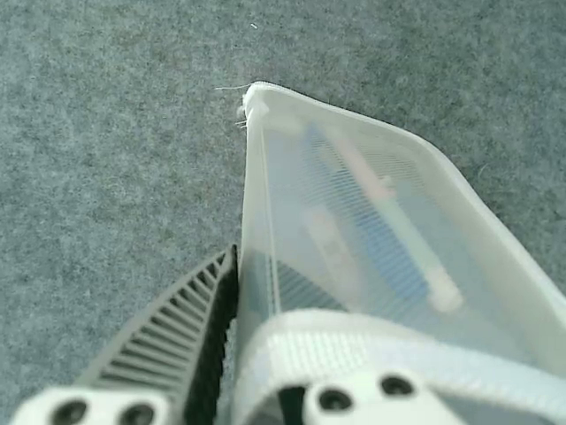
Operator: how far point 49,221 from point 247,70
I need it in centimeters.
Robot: Somewhere around 16.0 centimeters.
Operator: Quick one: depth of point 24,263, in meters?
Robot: Point 24,263 sits about 0.241 meters away.
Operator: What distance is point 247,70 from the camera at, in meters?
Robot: 0.275 meters, roughly.
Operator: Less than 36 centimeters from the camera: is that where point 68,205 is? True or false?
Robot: true
